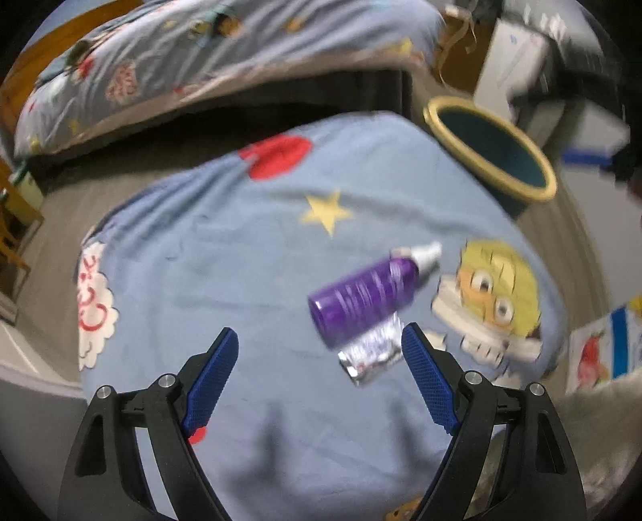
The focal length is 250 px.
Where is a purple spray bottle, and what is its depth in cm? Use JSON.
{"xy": [346, 308], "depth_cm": 17.1}
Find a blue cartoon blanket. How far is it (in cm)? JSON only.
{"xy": [217, 245], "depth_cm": 22.2}
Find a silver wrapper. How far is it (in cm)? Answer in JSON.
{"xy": [375, 350], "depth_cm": 17.3}
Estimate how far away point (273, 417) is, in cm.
15.5
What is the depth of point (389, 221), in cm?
24.0
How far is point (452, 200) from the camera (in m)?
0.255
